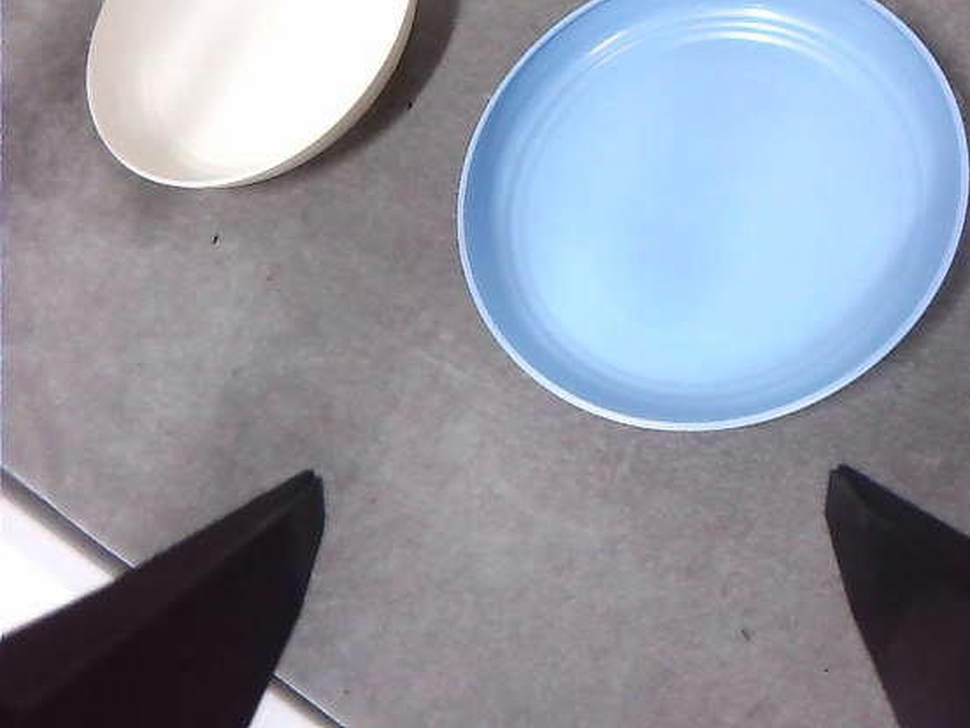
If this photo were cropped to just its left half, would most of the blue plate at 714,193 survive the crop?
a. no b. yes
a. no
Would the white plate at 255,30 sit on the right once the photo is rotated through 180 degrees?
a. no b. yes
b. yes
